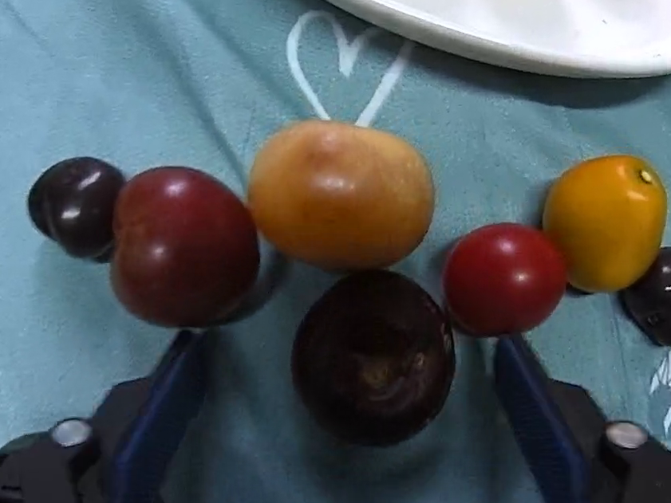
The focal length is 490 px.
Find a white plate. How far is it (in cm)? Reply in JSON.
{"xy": [647, 5], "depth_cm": 17.9}
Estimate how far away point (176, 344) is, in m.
0.105
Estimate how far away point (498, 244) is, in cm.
11.6
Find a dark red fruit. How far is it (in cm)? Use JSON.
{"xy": [186, 243], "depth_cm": 10.3}
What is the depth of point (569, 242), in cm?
12.0
